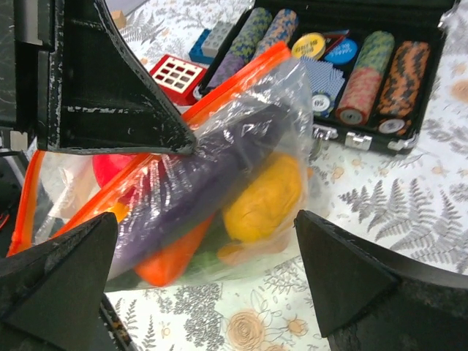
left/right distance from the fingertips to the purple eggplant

Left 0.2 cm.

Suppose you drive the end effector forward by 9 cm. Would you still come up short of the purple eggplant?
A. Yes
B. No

B. No

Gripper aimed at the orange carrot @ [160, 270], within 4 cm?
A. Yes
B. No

B. No

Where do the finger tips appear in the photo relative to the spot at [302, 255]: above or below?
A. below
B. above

B. above

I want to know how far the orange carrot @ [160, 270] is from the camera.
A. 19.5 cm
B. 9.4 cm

A. 19.5 cm

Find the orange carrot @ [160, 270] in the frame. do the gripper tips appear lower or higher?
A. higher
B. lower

A. higher

